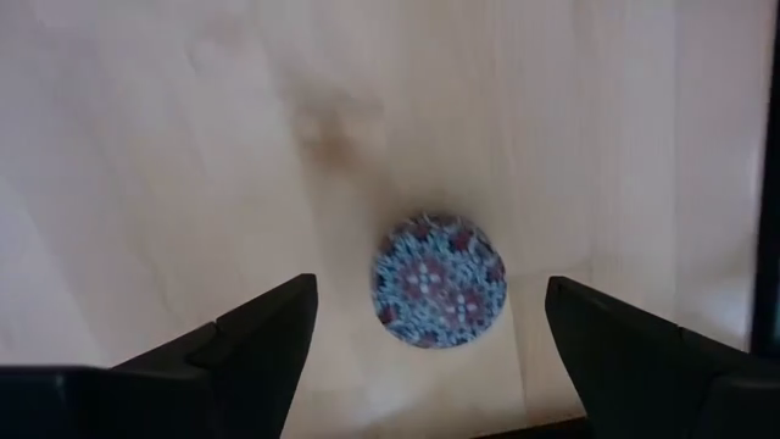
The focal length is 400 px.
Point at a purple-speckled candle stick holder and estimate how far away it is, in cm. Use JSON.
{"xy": [435, 281], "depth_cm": 17.1}
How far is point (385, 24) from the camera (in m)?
0.177
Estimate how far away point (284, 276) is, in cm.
21.2
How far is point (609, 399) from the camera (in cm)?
8.0
